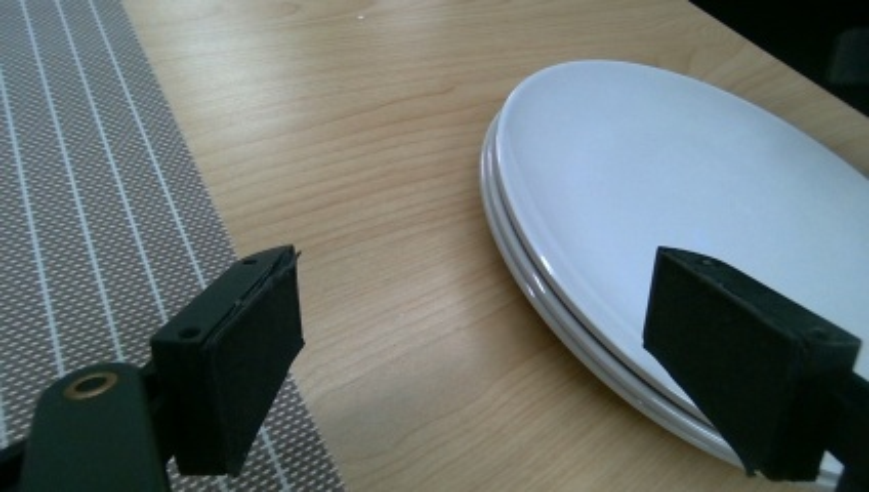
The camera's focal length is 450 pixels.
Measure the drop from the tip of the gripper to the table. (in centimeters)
4.3
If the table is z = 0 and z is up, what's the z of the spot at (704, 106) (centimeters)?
2.6
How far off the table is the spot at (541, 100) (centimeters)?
2.8
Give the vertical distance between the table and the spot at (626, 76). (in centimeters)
3.0
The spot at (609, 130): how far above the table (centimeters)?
1.8
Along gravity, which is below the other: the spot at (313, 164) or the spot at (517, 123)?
spot at (313, 164)
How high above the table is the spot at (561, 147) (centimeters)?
1.8
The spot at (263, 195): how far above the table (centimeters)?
0.0
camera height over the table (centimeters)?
13.2
